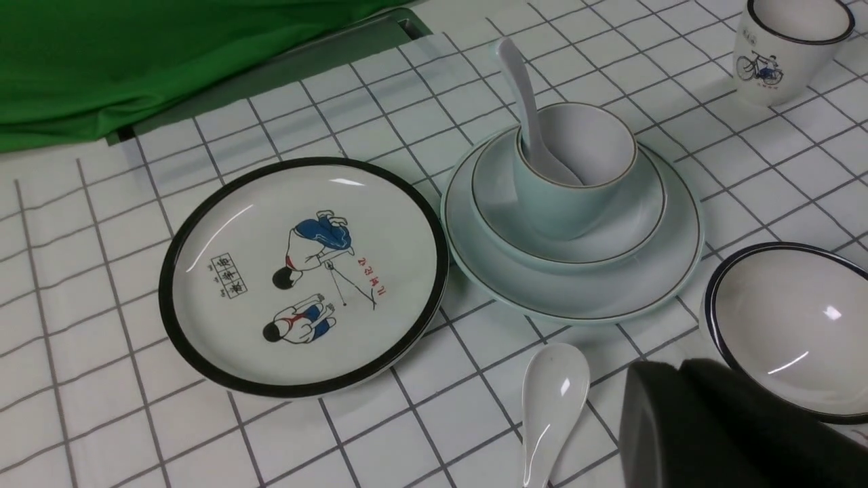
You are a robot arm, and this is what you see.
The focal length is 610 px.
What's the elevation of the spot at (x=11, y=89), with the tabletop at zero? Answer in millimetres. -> 40
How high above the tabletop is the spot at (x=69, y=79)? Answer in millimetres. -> 33
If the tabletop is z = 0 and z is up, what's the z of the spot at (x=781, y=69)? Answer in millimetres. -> 49
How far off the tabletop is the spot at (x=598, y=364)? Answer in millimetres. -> 0
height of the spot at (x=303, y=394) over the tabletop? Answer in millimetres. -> 23
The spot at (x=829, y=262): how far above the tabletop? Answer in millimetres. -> 51
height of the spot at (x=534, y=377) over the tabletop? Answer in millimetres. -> 16
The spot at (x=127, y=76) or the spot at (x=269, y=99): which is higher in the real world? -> spot at (x=127, y=76)
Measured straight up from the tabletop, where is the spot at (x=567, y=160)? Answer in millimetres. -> 47
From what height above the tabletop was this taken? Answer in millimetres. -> 357
